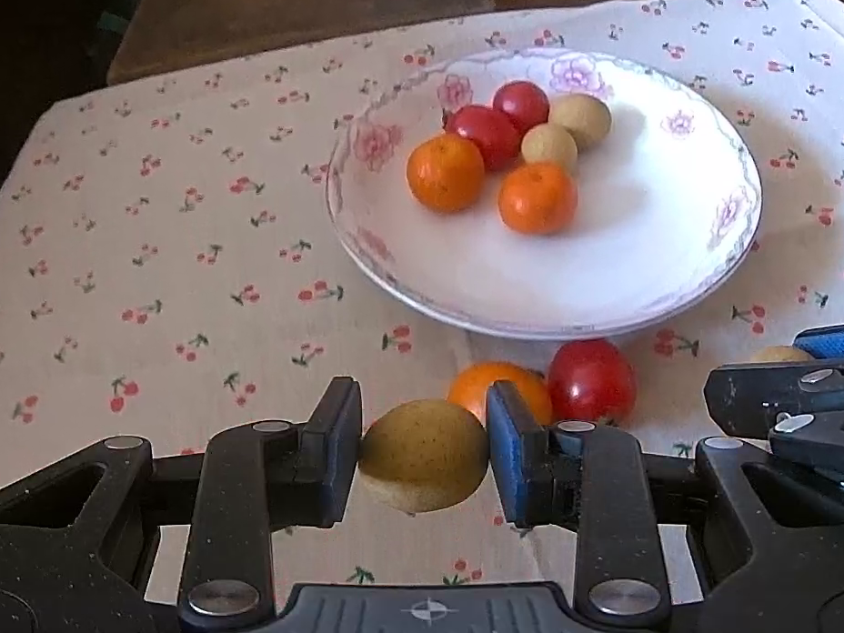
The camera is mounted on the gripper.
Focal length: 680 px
Does nudging the tangerine at (442, 168) toward the right edge of the picture mean closing in on the red tomato at (589, 377) sideways?

Yes

If you rotated the image a full 360 degrees, which side of the yellow fruit at (422, 459) would the red tomato at (589, 377) be on, left or right?

Right

